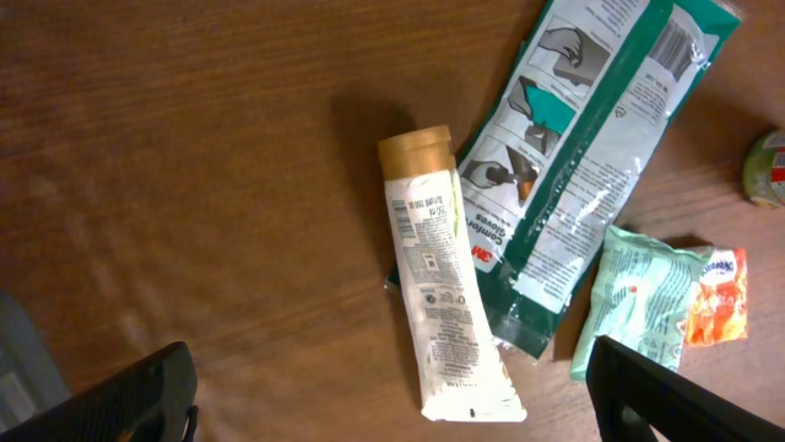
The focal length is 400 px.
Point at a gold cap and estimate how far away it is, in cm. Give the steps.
Location: (415, 155)
Endpoints: (381, 160), (448, 146)
Size in pixels = sqrt((448 - 381)**2 + (160 - 146)**2) = 68 px
True size ~ 4.2 cm
Depth = focal length * true size / size in pixels = 400 * 4.2 / 68 = 24.7 cm
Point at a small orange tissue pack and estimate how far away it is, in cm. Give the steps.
Location: (718, 314)
Endpoints: (716, 248), (716, 341)
Size in pixels = 341 - 248 = 93 px
True size ~ 7.6 cm
Depth = focal length * true size / size in pixels = 400 * 7.6 / 93 = 32.7 cm
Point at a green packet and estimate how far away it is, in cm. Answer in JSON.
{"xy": [644, 290], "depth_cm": 29.2}
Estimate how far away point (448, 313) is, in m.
0.261
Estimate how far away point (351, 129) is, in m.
0.278
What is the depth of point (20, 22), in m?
0.240
